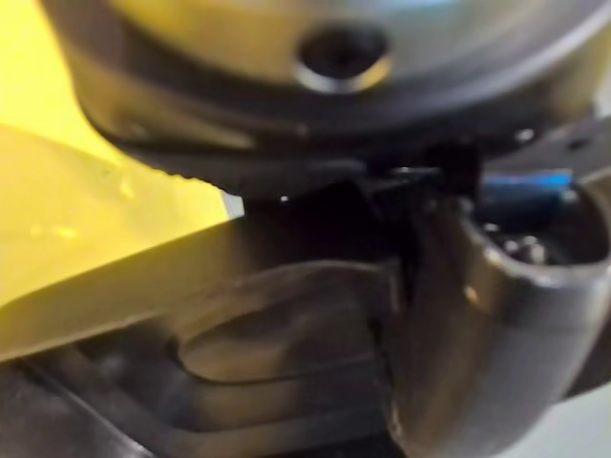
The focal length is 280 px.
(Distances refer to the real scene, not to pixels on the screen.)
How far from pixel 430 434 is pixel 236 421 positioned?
88 mm

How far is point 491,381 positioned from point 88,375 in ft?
0.409

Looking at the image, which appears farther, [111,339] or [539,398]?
[111,339]

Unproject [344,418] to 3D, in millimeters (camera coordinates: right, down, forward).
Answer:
(11, 72, 119)

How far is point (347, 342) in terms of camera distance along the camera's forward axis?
0.305 feet

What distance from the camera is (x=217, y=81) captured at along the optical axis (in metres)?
0.052

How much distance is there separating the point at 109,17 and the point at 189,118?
0.018m

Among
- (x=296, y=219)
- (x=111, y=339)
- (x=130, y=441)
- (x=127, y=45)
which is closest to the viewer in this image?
(x=127, y=45)

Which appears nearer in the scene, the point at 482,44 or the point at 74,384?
the point at 482,44

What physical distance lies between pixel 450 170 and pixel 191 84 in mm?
52

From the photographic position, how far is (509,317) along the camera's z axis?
0.147ft

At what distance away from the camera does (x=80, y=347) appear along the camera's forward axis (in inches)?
3.75

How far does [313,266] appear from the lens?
65 millimetres

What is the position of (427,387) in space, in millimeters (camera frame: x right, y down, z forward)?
(24, 32, 63)

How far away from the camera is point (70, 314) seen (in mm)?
77

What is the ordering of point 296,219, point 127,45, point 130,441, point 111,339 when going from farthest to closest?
point 130,441, point 111,339, point 296,219, point 127,45

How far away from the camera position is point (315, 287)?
0.072m

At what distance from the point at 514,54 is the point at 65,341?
0.394 feet

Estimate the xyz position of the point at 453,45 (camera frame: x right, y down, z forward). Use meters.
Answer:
(0.022, -0.033, 0.047)

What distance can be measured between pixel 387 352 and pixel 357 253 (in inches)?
1.31

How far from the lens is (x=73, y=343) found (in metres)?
0.094

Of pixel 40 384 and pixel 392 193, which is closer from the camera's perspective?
pixel 392 193

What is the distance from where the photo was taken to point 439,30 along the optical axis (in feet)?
0.148
